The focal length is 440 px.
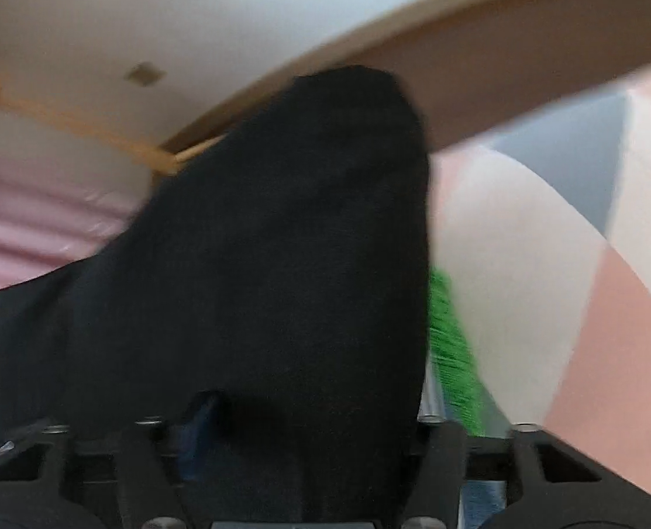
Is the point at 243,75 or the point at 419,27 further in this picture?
the point at 243,75

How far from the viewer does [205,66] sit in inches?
44.53

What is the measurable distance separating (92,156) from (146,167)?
18.1cm

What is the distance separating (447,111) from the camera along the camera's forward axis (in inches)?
37.34

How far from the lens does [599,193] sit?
0.802 ft

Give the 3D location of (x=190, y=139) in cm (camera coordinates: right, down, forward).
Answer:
(-45.2, -43.3, 140.8)

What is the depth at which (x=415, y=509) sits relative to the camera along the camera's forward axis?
0.060 meters

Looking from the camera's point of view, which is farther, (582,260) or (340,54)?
(340,54)

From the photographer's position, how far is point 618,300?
8.90 inches

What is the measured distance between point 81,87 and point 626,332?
137.8cm

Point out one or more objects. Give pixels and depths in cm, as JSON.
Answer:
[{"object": "quilted bed", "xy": [620, 256], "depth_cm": 23.0}]

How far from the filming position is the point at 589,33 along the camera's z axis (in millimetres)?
787

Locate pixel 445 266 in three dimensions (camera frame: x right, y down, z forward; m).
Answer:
(0.083, 0.001, 0.295)

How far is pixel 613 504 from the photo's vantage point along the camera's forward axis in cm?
5.3

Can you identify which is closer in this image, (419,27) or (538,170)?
(538,170)

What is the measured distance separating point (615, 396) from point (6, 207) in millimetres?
1046

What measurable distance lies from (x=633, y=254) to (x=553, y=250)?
0.055 meters

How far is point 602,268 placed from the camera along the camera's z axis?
0.771 ft
